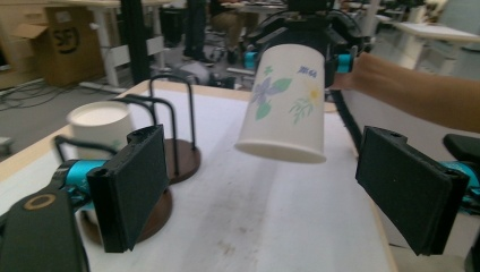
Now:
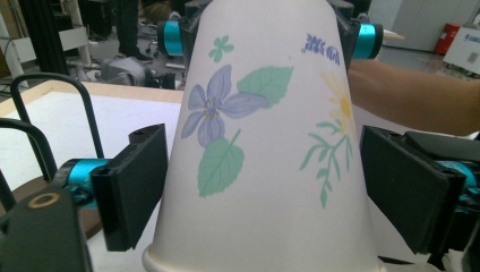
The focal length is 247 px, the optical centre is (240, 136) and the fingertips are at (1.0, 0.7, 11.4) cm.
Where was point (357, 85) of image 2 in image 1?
[381, 86]
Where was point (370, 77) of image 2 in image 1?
[394, 80]
